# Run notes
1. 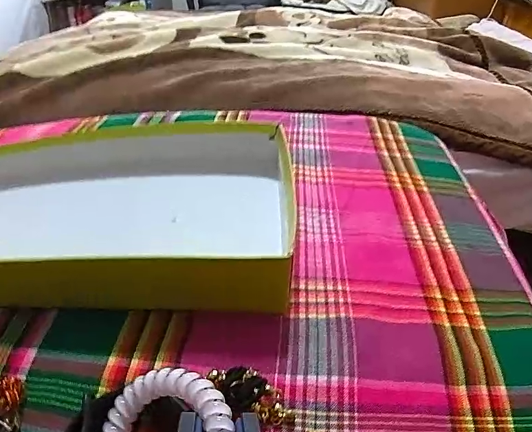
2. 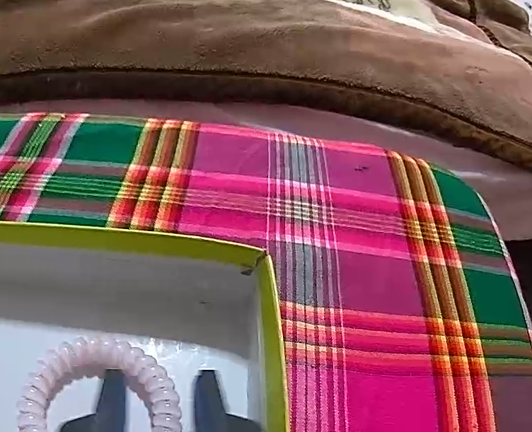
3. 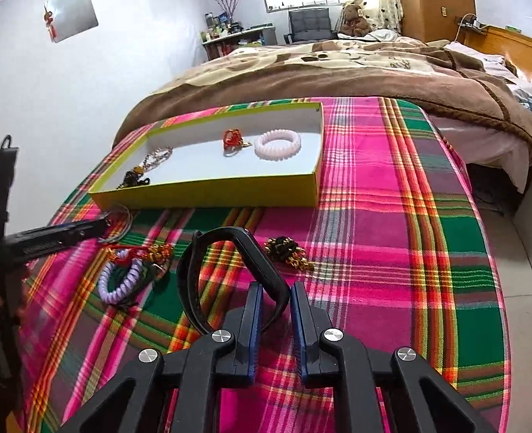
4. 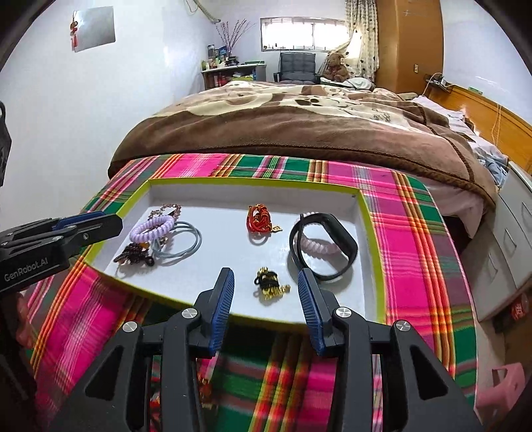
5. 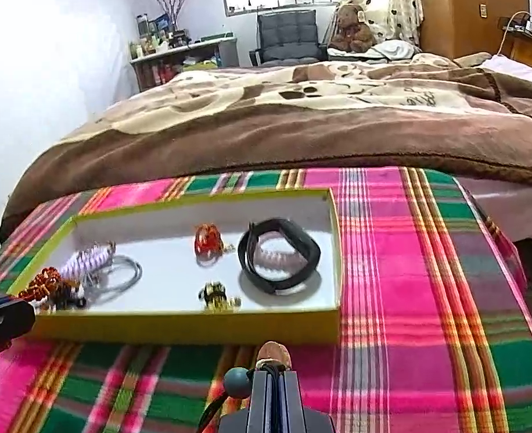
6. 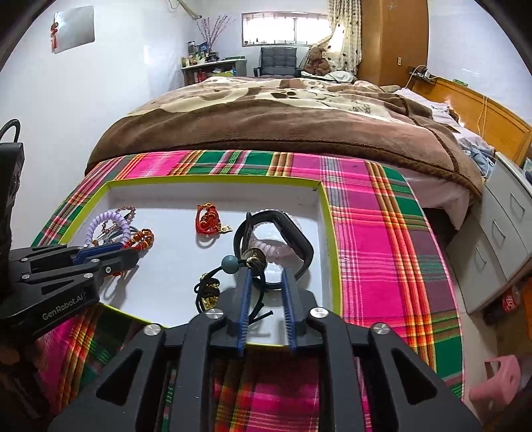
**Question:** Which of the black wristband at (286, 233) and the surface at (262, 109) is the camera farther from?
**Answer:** My answer is the surface at (262, 109).

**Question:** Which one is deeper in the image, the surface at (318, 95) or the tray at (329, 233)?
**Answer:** Probably the surface at (318, 95).

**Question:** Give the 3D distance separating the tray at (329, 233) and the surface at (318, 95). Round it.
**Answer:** Best guess: 94 cm.

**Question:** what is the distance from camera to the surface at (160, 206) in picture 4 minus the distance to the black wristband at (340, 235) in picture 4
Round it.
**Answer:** Something like 9 cm.

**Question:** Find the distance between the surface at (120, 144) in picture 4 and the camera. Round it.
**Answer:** Its depth is about 69 cm.

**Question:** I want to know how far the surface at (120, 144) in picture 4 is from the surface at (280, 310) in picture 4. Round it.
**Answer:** They're about 94 cm apart.

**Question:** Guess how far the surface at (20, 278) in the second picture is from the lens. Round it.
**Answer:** 14 cm, roughly.

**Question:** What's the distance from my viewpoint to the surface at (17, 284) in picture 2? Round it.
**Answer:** I'd estimate 14 cm.

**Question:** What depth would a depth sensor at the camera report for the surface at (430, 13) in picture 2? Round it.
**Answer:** Around 87 cm.

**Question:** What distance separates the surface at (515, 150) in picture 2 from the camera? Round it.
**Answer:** That's 55 cm.

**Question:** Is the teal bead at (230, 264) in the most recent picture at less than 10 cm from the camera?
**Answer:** no

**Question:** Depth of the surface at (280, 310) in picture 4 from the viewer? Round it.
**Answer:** It's about 15 cm away.

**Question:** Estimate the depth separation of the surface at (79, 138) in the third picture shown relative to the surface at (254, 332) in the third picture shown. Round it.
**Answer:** Estimated 106 cm.

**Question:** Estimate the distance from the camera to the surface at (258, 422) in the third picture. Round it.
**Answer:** Depth: 9 cm.

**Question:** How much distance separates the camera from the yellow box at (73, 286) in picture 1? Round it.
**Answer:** Looks like 18 cm.

